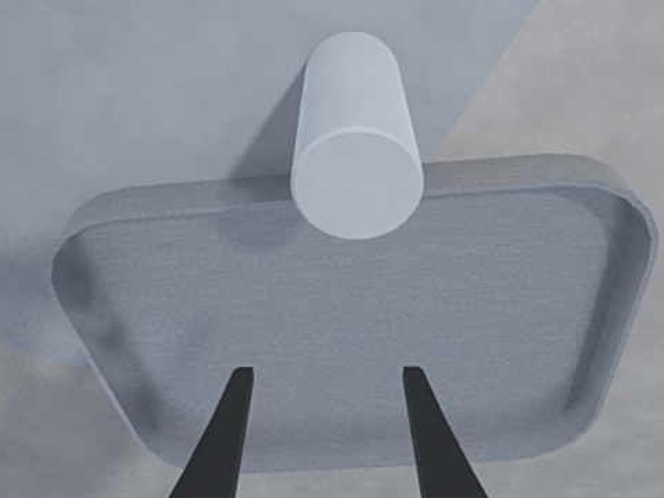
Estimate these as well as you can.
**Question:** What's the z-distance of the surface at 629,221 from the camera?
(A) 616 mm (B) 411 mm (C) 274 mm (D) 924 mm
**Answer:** (C)

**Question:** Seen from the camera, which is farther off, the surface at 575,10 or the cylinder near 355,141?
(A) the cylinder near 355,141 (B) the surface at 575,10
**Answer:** (B)

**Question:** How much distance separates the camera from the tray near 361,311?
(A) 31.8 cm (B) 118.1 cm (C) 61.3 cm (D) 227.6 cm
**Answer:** (A)

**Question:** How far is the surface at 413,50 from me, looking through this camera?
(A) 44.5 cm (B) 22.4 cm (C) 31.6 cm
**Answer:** (B)

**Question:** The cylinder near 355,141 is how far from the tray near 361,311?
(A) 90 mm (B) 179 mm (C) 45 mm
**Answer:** (B)

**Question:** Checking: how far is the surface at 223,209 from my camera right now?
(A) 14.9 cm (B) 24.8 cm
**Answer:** (B)

